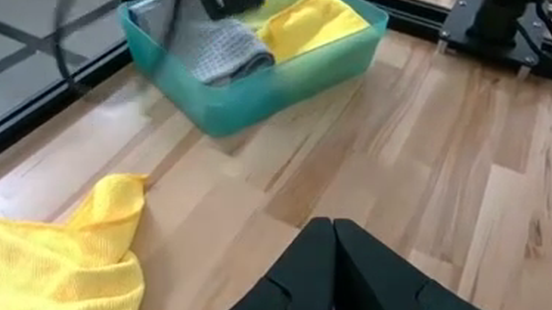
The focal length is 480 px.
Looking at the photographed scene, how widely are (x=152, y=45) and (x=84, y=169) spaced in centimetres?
14.2

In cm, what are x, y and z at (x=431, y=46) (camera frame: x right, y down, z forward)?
(21.1, -14.7, 63.9)

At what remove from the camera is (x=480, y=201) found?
0.437 meters

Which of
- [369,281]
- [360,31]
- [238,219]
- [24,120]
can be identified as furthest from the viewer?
[360,31]

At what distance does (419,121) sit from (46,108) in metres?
0.387

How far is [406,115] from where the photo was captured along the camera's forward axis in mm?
525

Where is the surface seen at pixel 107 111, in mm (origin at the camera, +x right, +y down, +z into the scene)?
(-173, -45, 497)

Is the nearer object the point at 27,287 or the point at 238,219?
the point at 27,287

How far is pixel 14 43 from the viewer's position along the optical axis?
2.206m

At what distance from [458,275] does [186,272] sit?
215mm

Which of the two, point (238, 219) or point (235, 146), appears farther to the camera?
point (235, 146)

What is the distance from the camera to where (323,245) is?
3.42 inches

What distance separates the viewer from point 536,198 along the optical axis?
1.459 ft

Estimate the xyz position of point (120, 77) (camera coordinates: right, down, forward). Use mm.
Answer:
(-174, -86, 542)

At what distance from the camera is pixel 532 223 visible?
42.1 centimetres

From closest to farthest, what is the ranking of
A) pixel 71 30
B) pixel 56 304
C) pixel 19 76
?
pixel 56 304, pixel 19 76, pixel 71 30

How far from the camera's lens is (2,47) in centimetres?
217.0

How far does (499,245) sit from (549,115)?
0.226 meters

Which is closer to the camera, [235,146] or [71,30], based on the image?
[235,146]

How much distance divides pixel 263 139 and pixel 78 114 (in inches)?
7.42

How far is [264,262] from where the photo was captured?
0.378 metres

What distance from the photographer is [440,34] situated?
0.624m

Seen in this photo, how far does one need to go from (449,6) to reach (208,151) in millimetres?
469
